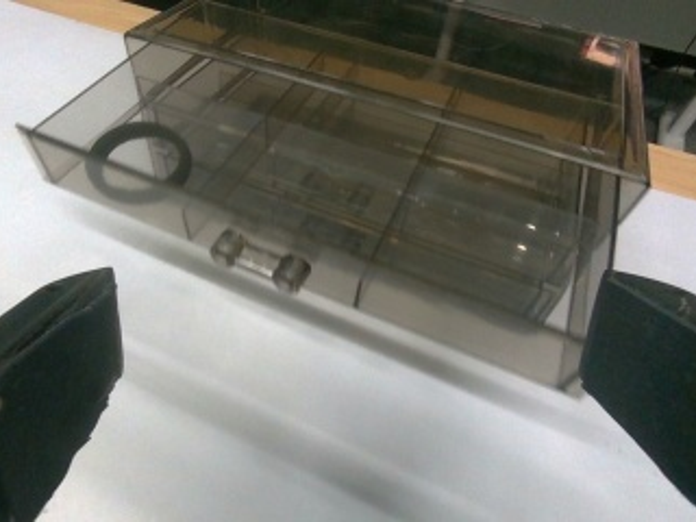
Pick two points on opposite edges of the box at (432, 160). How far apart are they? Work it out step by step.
Actual size ≈ 22.1 cm
Edge pixels: (129, 58), (616, 222)
Apparent size = √((616 − 129)² + (222 − 58)²) = 514 px
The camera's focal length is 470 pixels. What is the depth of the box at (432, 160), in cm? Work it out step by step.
Depth = focal length × actual size / apparent size = 470 × 22.1 / 514 = 20.2 cm
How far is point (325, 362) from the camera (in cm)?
23.4
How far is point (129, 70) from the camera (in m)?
0.225
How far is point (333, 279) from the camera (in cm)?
16.5
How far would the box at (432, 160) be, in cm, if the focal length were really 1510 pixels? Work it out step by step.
Depth = focal length × actual size / apparent size = 1510 × 22.1 / 514 = 64.9 cm
